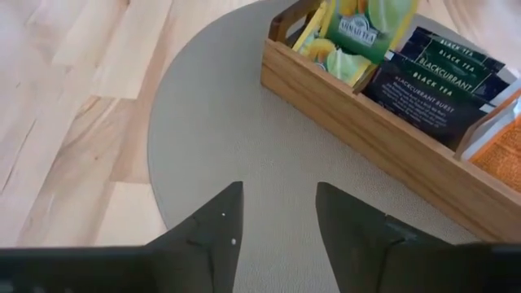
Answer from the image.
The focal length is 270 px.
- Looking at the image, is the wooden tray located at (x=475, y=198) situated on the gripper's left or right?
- right
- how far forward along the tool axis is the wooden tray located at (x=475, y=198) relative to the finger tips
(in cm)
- 5.6 cm
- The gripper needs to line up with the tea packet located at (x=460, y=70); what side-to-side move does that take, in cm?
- right 12.8 cm
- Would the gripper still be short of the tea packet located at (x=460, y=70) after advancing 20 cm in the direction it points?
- nope
